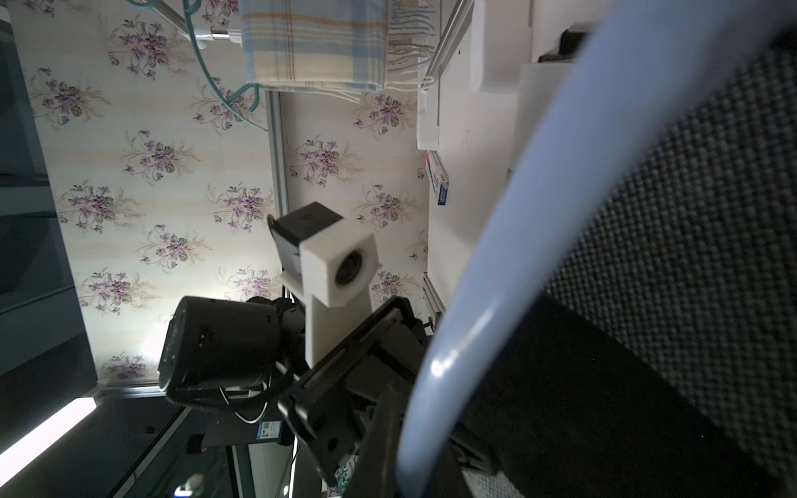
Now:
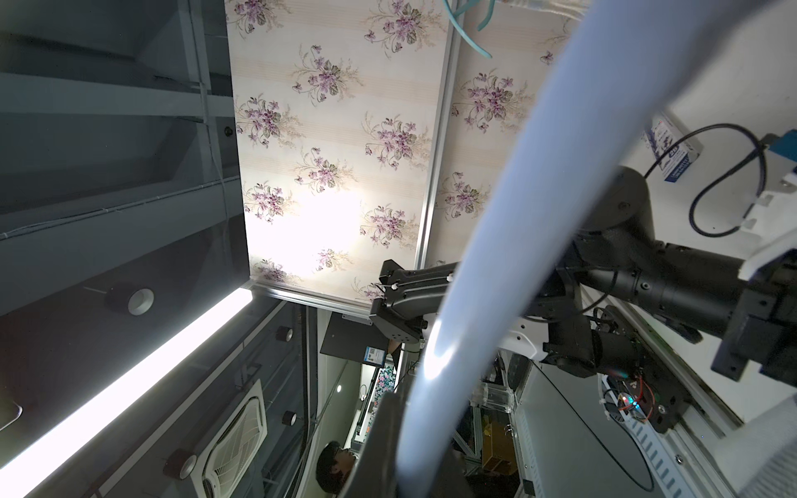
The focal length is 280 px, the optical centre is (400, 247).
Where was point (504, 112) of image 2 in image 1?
[336, 168]
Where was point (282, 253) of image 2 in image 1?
[137, 344]
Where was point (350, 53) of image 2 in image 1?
[181, 134]
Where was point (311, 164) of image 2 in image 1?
[157, 242]
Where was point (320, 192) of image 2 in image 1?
[172, 268]
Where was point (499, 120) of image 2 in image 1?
[334, 175]
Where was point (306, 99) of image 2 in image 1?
[140, 180]
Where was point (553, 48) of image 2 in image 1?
[360, 116]
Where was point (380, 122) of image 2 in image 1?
[224, 191]
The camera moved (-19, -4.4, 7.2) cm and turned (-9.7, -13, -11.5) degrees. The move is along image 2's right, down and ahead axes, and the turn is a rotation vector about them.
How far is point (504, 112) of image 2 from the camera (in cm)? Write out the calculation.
Same point in image 1: (336, 168)
Lens distortion: small, but non-square pixels can throw off triangulation
Estimated depth ~ 64.0 cm
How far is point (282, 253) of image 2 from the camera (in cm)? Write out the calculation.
Same point in image 1: (137, 344)
Lens distortion: small
Without the rotation = (137, 344) rotated by (9.7, 13, 11.5) degrees = (235, 244)
Parallax in x = 235 - 282 = -47 px
Pixels from centre = 235 - 400 = -165 px
Depth = (focal length * move right - pixels from centre * move ahead) / parallax = (280 * (-19) - (-165) * 7.2) / (-47) = (-5320 - (-1188)) / (-47) = -4132 / (-47) = 87.9 cm
